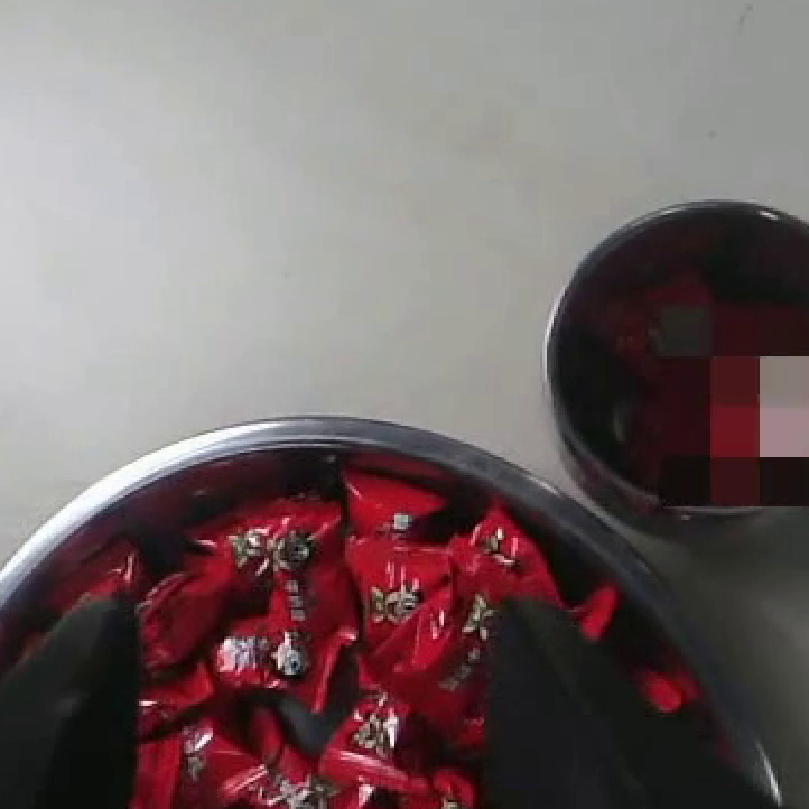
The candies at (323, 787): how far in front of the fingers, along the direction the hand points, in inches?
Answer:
5.3 inches.
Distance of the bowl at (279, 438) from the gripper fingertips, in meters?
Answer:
0.175 meters.
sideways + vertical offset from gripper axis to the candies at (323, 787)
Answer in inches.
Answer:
Right 0.1 inches, down 5.1 inches.
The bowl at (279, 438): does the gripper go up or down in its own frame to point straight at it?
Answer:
Down.
